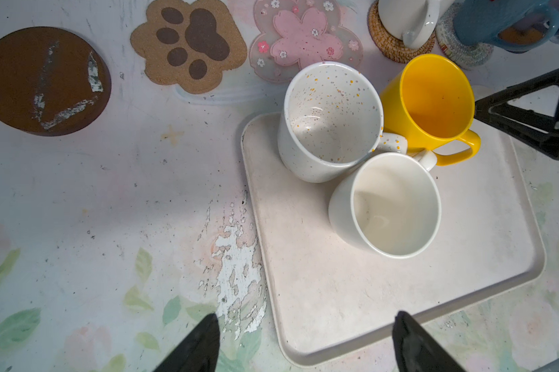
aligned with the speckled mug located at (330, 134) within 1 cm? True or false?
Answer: False
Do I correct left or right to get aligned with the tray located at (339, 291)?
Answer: Right
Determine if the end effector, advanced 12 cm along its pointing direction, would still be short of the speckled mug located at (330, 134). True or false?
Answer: True
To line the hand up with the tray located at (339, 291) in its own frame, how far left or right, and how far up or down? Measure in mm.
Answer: 38 mm to the right; 137 mm down
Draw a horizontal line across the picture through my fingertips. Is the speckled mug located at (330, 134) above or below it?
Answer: Above
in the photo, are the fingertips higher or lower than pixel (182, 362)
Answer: Higher
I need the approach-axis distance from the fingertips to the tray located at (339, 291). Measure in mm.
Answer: 123 mm
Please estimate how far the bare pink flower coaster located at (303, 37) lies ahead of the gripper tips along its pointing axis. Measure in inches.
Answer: 11.5 in
